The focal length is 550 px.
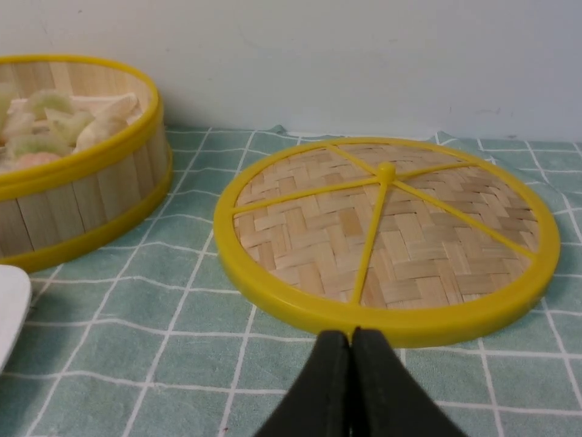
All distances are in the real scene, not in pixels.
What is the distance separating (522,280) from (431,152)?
0.179 meters

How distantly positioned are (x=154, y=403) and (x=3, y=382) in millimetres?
88

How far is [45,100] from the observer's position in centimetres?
53.2

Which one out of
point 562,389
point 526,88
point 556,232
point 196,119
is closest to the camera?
point 562,389

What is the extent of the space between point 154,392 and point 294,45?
356 millimetres

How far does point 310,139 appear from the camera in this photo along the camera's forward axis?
1.863 feet

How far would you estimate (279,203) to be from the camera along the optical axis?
0.417 meters

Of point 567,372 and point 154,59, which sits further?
point 154,59

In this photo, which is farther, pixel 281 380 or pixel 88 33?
pixel 88 33

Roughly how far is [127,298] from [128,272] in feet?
0.094

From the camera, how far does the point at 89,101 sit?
0.562 m

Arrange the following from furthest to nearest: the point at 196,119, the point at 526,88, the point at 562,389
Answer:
the point at 196,119, the point at 526,88, the point at 562,389

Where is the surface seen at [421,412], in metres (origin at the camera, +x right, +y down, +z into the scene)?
(0.019, 0.029, 0.080)

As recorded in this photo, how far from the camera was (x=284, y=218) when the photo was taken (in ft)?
1.311

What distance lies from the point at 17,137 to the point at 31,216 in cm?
12.6

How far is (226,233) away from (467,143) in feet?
0.915

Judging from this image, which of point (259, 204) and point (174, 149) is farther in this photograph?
point (174, 149)

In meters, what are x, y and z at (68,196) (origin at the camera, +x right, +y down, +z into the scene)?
(-0.150, -0.015, 0.387)

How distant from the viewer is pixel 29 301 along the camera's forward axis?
0.335 metres

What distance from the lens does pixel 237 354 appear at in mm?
325

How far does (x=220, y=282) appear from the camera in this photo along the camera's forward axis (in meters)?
0.380

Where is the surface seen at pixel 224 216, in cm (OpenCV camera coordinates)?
(-5.0, -0.1, 41.9)

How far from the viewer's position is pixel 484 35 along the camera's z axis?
0.506 m
